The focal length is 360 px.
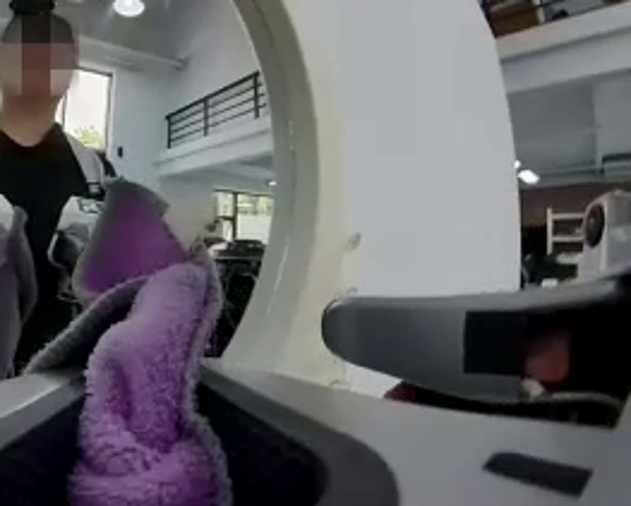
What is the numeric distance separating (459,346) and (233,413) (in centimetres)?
11.7

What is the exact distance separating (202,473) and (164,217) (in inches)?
2.94

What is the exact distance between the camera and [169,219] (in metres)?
0.109

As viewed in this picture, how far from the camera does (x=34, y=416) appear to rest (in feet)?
0.197

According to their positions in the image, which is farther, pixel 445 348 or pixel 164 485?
pixel 445 348

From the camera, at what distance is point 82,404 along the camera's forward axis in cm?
7.2

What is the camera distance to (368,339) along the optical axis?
0.548 ft

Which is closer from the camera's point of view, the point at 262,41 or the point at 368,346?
the point at 368,346

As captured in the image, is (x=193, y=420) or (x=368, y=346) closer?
(x=193, y=420)

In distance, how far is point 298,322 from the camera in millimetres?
363

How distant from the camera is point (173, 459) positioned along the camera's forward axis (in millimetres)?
78

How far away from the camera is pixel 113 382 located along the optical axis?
0.074 metres

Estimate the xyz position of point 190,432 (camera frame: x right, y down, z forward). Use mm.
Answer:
(-27, 45, 83)

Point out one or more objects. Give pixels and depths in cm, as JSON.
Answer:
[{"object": "cloth", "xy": [147, 480], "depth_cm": 7.2}]

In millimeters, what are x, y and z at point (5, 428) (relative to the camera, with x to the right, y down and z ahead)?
(-57, 40, 53)

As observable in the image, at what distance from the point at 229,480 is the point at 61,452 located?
42mm

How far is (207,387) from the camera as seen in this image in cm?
9.3

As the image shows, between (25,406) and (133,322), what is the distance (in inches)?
1.31
